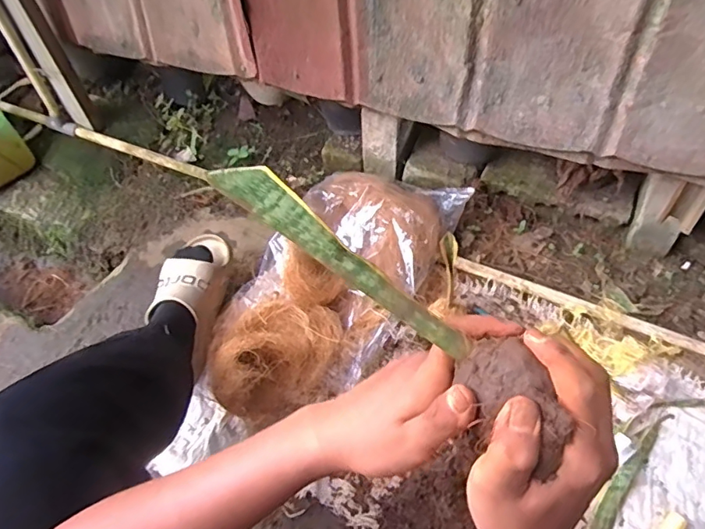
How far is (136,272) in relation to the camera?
1.027m

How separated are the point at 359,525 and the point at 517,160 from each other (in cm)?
75.2

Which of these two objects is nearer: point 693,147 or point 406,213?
point 693,147

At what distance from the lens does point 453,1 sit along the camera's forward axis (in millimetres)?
702

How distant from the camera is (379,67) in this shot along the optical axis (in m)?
0.821

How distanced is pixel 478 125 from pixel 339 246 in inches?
22.88

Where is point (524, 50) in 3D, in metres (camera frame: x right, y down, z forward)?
(0.237, -0.295, 0.710)

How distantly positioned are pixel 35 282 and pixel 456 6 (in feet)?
3.565

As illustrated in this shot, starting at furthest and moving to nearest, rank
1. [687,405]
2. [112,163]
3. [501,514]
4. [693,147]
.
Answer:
1. [112,163]
2. [687,405]
3. [693,147]
4. [501,514]

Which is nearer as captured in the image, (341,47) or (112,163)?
(341,47)

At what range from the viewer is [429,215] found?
95.8 centimetres

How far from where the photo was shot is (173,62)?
1.034 m

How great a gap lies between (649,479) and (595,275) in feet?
1.200

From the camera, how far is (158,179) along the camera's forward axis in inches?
46.46

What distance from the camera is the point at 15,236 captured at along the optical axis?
1.214 metres

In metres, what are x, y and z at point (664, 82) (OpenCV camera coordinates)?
(0.405, -0.236, 0.669)

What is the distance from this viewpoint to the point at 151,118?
4.122ft

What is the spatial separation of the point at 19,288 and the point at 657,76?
1.328 m

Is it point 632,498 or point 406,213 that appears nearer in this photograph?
point 632,498

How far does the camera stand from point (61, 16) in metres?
1.077

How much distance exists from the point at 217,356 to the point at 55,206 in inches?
25.32

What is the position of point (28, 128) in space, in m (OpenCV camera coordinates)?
(-0.795, -0.334, 1.267)

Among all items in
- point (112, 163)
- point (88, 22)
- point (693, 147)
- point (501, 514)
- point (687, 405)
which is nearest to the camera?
point (501, 514)
